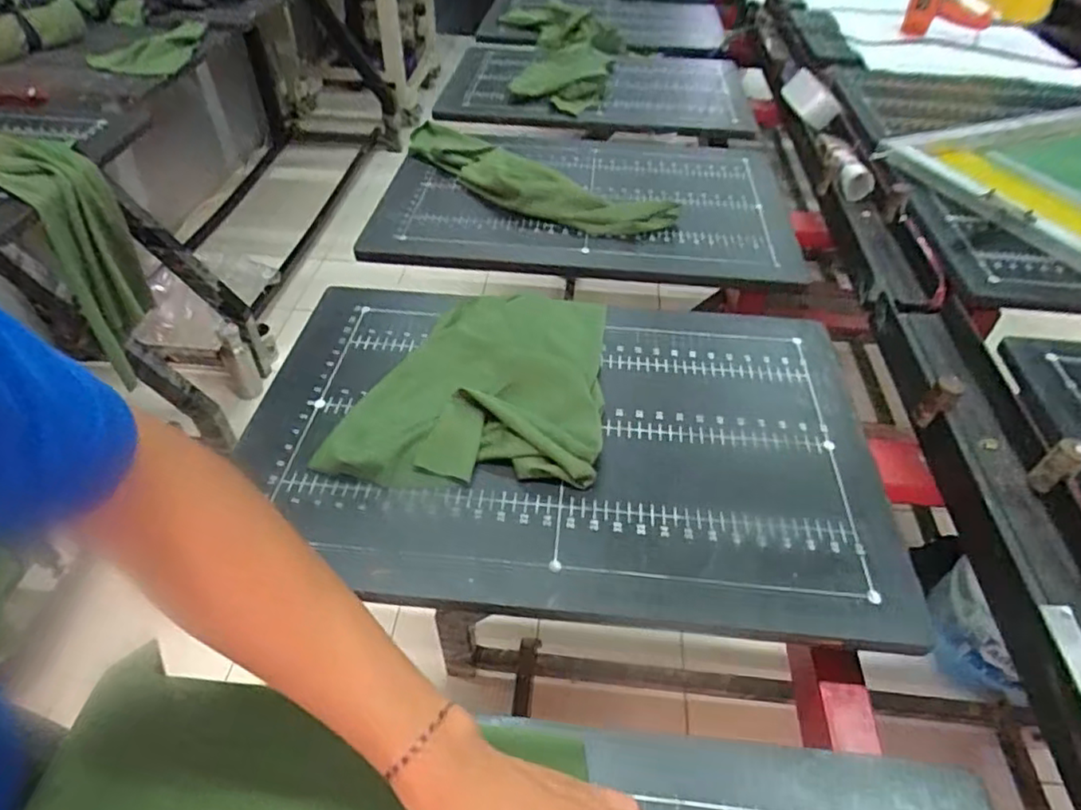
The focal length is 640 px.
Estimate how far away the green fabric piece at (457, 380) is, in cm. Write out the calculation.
Edge pixels: (314, 452), (601, 454)
True size ≈ 30.0 cm
Apparent size = √((601 - 314)² + (454 - 452)²) = 287 px
Depth = focal length × true size / apparent size = 640 × 30.0 / 287 = 66.9 cm
